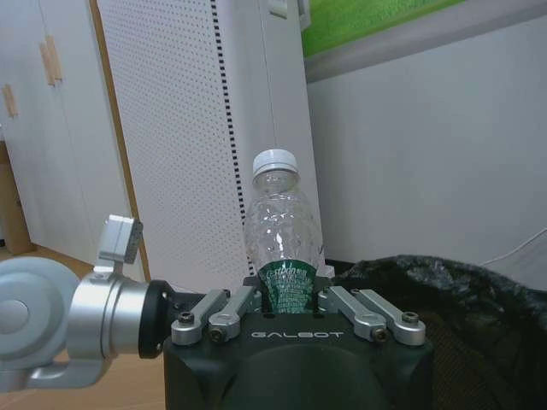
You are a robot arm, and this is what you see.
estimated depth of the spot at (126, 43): 0.936 m
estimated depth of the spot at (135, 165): 1.057 m
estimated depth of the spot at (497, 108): 0.788 m
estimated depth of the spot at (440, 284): 0.251 m
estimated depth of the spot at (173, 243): 1.003 m
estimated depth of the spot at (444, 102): 0.861 m
